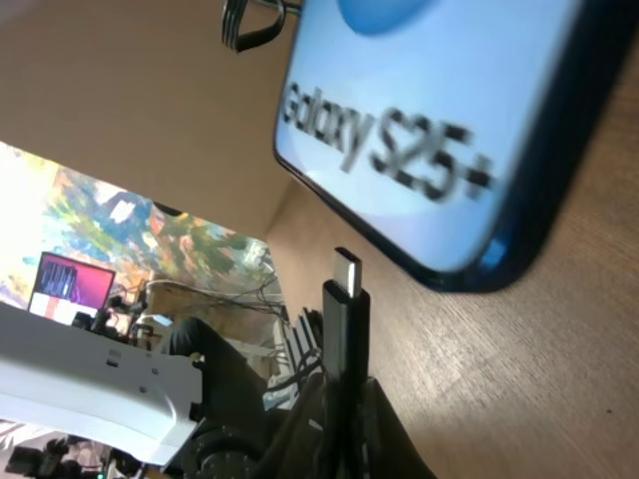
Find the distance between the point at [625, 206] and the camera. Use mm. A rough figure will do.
About 249 mm

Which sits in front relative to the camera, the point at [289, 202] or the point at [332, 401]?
The point at [332, 401]

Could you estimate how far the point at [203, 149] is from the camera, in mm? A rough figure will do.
About 805 mm

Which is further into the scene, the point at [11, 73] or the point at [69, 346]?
The point at [11, 73]

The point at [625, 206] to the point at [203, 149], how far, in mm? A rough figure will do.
About 698 mm

